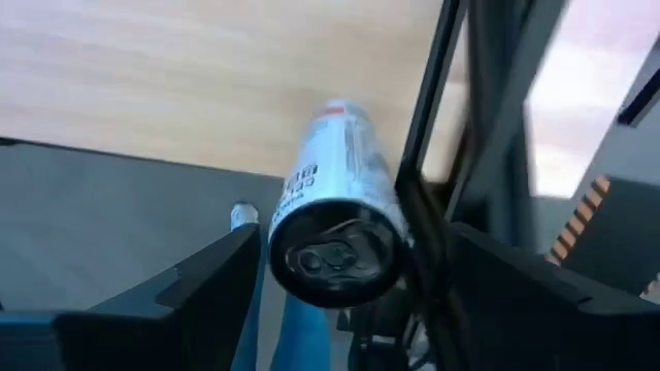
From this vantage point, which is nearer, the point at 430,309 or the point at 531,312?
the point at 531,312

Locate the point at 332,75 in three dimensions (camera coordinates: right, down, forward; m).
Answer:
(0.005, -0.083, 0.254)

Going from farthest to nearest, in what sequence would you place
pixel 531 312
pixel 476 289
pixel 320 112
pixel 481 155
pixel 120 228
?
pixel 120 228 → pixel 320 112 → pixel 481 155 → pixel 476 289 → pixel 531 312

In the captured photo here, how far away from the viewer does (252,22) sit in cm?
23.7

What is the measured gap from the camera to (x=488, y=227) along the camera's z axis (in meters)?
0.15

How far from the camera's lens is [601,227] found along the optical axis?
3.960 ft

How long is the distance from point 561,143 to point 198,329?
14.04 inches

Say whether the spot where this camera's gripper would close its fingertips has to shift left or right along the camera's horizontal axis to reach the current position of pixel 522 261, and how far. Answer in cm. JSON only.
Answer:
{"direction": "right", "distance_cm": 3.4}

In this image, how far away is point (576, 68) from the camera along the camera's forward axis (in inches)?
11.50

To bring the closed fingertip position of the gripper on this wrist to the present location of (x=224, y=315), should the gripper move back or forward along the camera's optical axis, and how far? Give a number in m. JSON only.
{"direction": "back", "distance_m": 0.030}

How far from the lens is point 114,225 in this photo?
3.716 feet

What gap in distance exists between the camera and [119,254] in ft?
3.93

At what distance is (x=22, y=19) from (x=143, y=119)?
0.326ft

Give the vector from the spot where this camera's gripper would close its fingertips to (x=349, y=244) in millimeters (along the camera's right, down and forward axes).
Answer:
(-3, 2, 9)

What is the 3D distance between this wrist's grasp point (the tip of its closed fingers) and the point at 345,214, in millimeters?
13

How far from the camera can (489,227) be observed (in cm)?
14.7

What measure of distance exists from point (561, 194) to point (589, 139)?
58mm

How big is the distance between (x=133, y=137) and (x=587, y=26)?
38.7 cm

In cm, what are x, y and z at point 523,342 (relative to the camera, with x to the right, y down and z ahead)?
(4.2, 3.4, 7.1)

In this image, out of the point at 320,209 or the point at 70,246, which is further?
the point at 70,246

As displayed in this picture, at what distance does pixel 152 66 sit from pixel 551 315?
10.97 inches

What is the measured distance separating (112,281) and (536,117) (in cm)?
145.2

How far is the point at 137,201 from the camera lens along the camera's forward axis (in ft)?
3.52

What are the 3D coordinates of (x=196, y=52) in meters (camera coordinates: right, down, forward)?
(-0.095, -0.098, 0.245)

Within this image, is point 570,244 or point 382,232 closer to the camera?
point 382,232

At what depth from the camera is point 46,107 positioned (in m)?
0.26

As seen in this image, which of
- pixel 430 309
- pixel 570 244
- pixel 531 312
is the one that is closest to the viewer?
pixel 531 312
